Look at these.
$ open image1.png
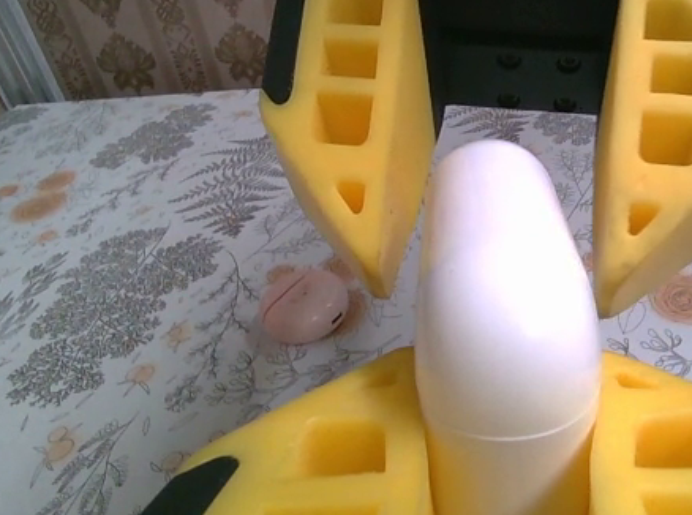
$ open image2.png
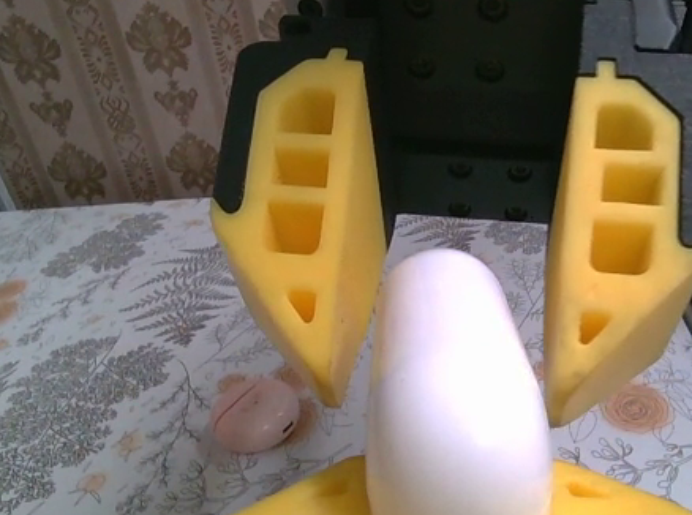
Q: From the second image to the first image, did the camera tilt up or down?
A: Down.
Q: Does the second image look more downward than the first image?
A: No.
